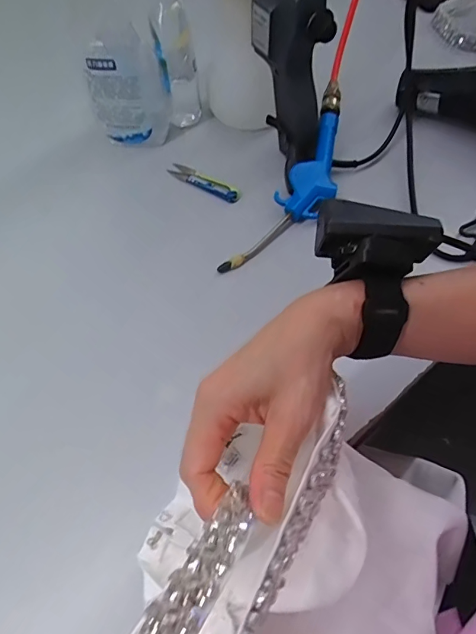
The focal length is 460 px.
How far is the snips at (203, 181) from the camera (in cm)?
54.9
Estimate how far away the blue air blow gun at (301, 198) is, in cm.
51.6
